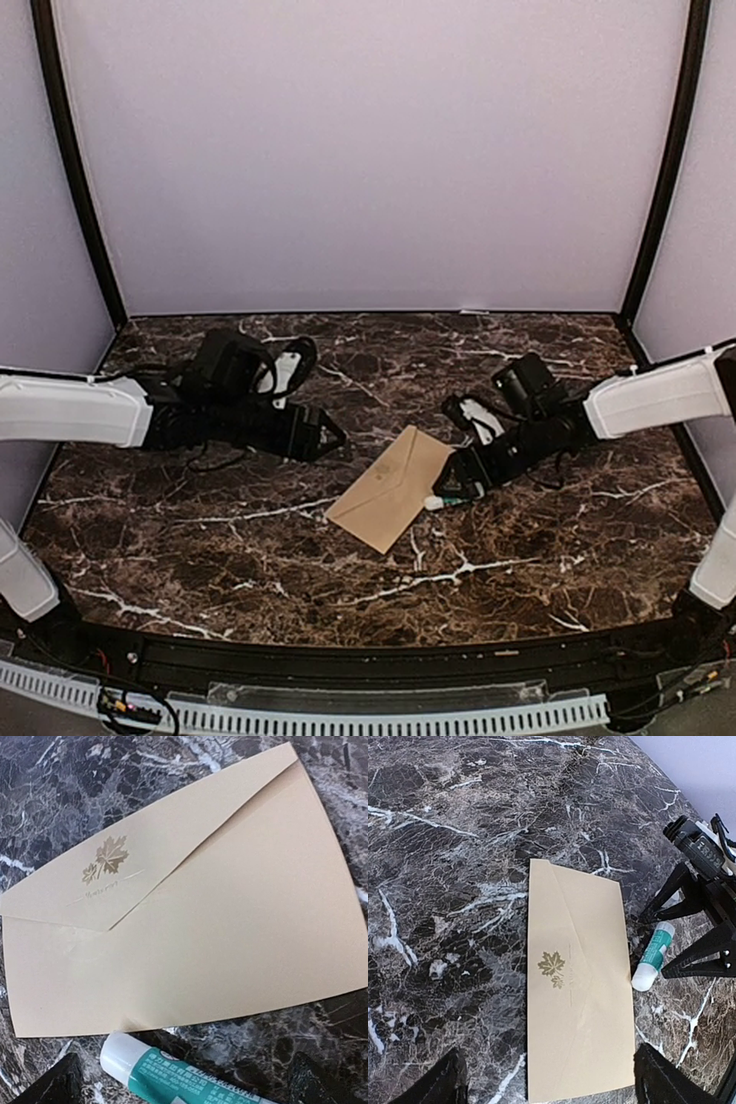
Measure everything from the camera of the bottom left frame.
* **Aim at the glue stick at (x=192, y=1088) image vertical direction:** down
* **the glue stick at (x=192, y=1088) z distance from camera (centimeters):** 9.8
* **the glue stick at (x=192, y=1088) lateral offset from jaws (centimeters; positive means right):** 0.3
